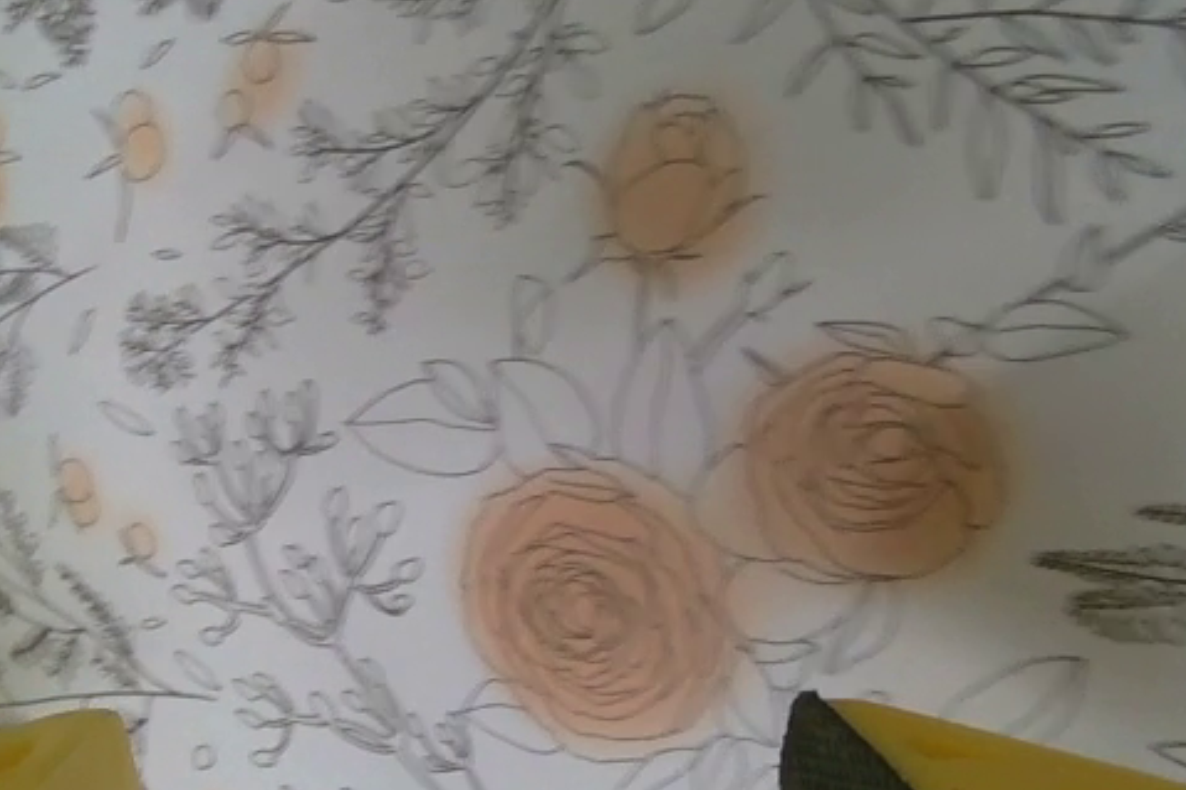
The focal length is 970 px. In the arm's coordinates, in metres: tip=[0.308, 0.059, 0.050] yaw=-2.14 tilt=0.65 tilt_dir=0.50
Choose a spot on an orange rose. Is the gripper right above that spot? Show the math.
Orange rose: at (867, 469)
Going straight down, the gripper lands at: (631, 615)
Error right in the picture ≈ 0.028 m
Error up in the picture ≈ 0.024 m
Picture right, in the arm's axes = (cos(yaw), sin(yaw)) = (cos(-2.14), sin(-2.14)) = (-0.539, -0.842)
Picture up, in the arm's axes = (-sin(yaw), cos(yaw)) = (0.842, -0.539)
Move = error right × picture right + error up × picture up = 0.028 × (-0.539, -0.842) + 0.024 × (0.842, -0.539) = (0.005, -0.037) m
Goal = tip + move = (0.308, 0.059) + (0.005, -0.037) = (0.313, 0.022) m
Length of the move = √(0.005² + (-0.037)²) = 0.037 m
Lined up (within 0.02 m)? 0.037 ≥ 0.02, so no
